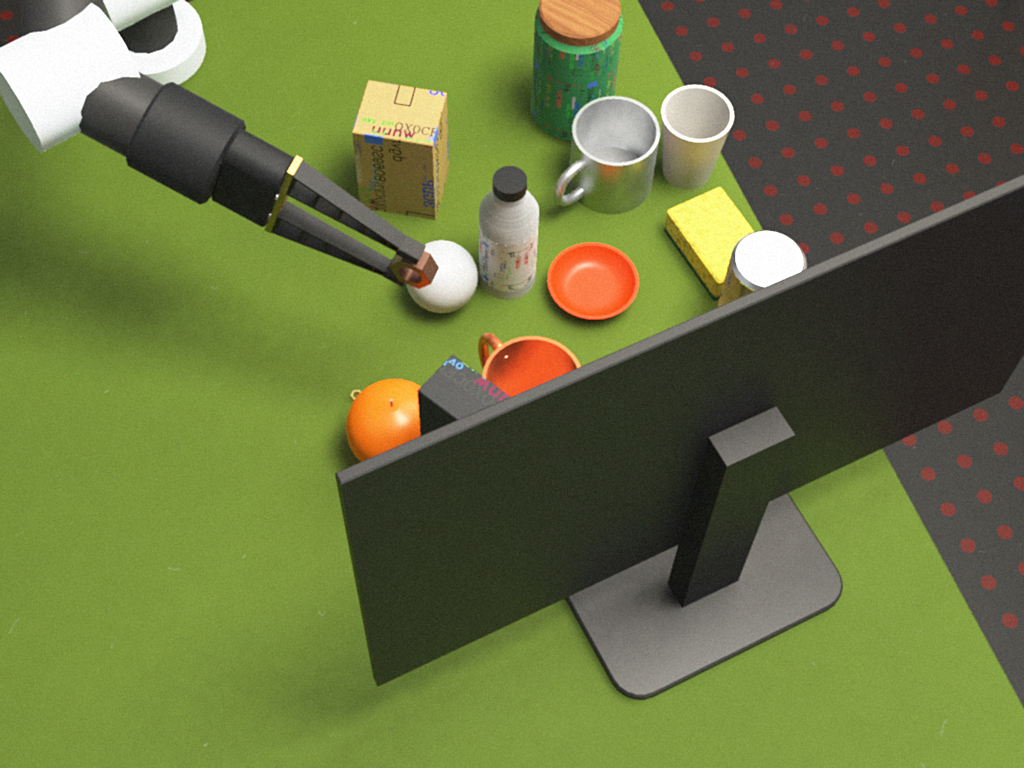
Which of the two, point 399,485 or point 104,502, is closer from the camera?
point 399,485

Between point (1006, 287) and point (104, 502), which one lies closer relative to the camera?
point (1006, 287)

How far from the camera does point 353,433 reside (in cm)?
131.2

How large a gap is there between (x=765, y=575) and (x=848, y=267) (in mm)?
431

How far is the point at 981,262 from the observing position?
1.04m

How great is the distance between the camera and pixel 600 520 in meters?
1.10

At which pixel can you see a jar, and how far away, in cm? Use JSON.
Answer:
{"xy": [573, 59], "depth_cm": 143.0}

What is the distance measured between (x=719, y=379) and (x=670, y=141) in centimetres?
51.4

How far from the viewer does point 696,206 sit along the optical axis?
4.799 ft

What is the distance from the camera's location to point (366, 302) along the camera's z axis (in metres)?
1.44

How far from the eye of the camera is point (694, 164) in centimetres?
147.0

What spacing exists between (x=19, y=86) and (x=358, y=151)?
35.4cm

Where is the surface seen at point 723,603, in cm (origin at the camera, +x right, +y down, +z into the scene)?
(17.8, 18.5, 129.3)

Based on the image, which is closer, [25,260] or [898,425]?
[898,425]

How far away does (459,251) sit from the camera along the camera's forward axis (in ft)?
4.60

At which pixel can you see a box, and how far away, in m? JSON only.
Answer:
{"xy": [401, 149], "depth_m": 1.402}

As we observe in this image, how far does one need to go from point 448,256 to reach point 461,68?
28.5 centimetres

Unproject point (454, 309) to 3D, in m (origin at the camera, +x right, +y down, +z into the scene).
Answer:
(-0.053, -0.069, 1.414)

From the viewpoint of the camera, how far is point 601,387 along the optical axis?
918mm
